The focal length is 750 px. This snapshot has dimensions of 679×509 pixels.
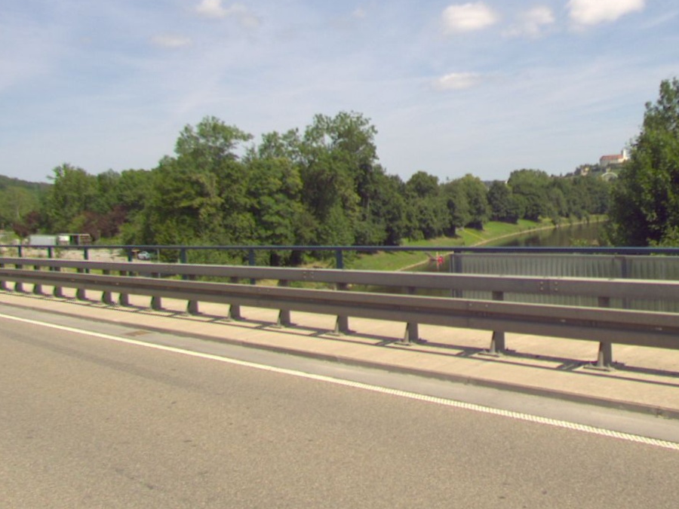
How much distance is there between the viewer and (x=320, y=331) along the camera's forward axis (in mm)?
10459

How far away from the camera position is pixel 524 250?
861cm

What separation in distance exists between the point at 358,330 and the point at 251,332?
169 cm

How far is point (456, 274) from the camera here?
952 cm

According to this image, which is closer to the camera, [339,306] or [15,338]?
[339,306]

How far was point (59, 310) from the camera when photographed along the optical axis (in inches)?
630

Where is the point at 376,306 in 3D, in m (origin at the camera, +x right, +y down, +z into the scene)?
(0.47, 0.60, 8.97)

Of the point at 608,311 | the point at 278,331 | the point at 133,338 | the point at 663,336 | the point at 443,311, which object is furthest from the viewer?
the point at 133,338

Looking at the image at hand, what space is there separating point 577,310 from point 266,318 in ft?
20.6

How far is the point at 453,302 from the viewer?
9.55m

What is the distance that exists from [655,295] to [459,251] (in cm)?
342

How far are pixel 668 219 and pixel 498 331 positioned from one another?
21082 millimetres

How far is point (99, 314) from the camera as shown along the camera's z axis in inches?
577

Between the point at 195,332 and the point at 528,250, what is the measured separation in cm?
521

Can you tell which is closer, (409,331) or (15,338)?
(409,331)

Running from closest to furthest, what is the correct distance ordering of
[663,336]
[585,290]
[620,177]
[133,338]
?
[663,336], [585,290], [133,338], [620,177]

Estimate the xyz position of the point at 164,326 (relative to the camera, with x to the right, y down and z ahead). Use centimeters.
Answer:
(-264, 107, 1237)

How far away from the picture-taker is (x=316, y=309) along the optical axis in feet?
32.3

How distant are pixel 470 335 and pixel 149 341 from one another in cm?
477

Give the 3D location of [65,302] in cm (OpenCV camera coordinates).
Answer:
(-568, 97, 1727)

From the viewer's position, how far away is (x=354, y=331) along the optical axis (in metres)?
10.2

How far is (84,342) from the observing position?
38.5 ft

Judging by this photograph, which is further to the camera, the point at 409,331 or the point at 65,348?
the point at 65,348
